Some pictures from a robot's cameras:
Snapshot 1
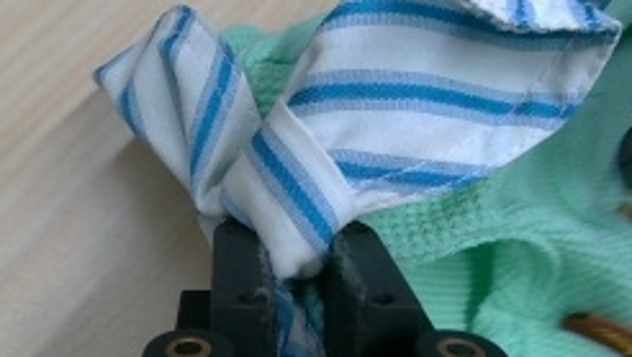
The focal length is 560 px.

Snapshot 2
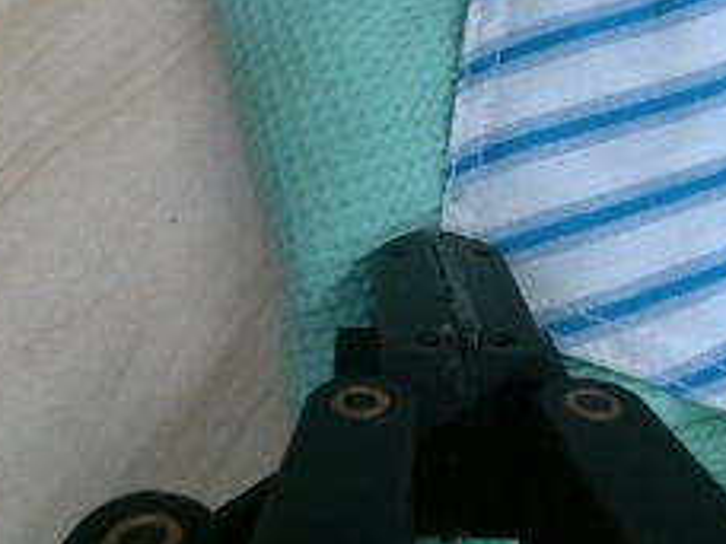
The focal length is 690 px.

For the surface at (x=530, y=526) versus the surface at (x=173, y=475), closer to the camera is the surface at (x=530, y=526).
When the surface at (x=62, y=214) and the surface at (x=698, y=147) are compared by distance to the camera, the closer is the surface at (x=698, y=147).
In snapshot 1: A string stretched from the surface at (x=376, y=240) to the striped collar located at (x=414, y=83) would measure 2.7 centimetres.
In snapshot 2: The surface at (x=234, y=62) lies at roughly 11.8 centimetres from the camera.
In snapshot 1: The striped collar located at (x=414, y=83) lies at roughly 9.9 centimetres from the camera.
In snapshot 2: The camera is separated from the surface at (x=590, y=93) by 9.9 centimetres.
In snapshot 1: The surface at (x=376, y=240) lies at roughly 9.7 centimetres from the camera.
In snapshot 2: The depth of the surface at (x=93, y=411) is 11.4 centimetres.
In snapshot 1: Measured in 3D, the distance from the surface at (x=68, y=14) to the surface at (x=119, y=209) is 7.0 centimetres.
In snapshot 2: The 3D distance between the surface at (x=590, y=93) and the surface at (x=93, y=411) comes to 9.2 centimetres.
